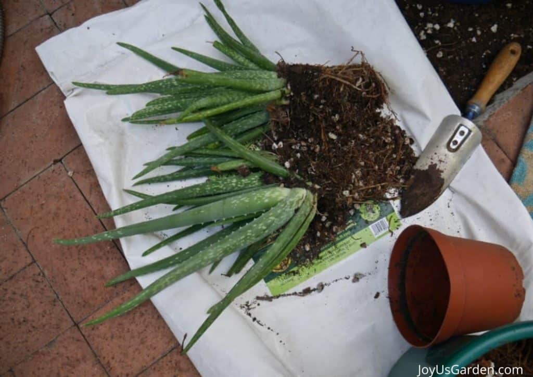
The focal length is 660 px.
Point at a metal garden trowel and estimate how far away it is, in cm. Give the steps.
Position in the image: (454, 139)
Endpoints: (404, 216), (518, 44)
Size in pixels = √((518 − 404)² + (216 − 44)²) = 206 px
Actual size ≈ 30.0 cm
Distance = focal length × actual size / size in pixels = 660 × 30.0 / 206 = 96.1 cm
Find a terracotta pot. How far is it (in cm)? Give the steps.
Position in the image: (450, 286)
Endpoints: (389, 283), (525, 291)
Size in pixels = √((525 − 389)² + (291 − 283)²) = 136 px
Actual size ≈ 18.6 cm
Distance = focal length × actual size / size in pixels = 660 × 18.6 / 136 = 90.3 cm
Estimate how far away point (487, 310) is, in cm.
87.8
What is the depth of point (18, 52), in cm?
109.6
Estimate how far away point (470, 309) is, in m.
0.871
